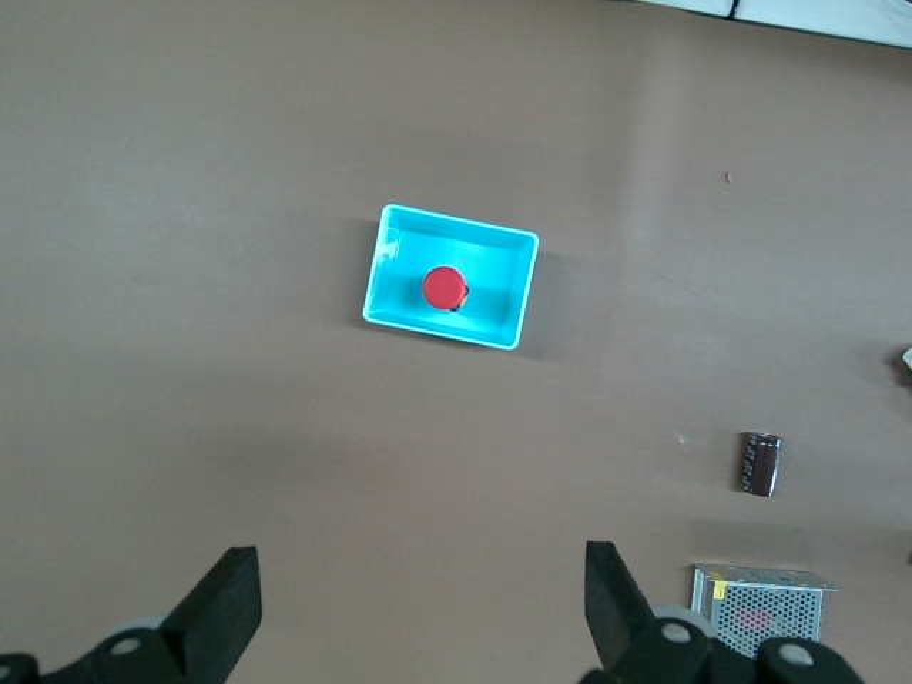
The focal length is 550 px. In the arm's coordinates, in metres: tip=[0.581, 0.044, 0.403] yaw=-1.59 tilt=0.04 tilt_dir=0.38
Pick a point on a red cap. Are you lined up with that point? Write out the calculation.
Red cap: at (445, 288)
Spot straight below the gripper: (457, 387)
Gap right in the image ≈ -0.008 m
Gap up in the image ≈ 0.099 m
Image right, in the arm's axes = (cos(yaw), sin(yaw)) = (cos(-1.59), sin(-1.59)) = (-0.019, -1.000)
Image up, in the arm's axes = (-sin(yaw), cos(yaw)) = (1.000, -0.019)
Move = gap right × image right + gap up × image up = -0.008 × (-0.019, -1.000) + 0.099 × (1.000, -0.019) = (0.099, 0.006) m
Target = tip + move = (0.581, 0.044) + (0.099, 0.006) = (0.680, 0.050) m
Length of the move = √(0.099² + 0.006²) = 0.099 m
Lined up (within 0.02 m)? 0.099 ≥ 0.02, so no
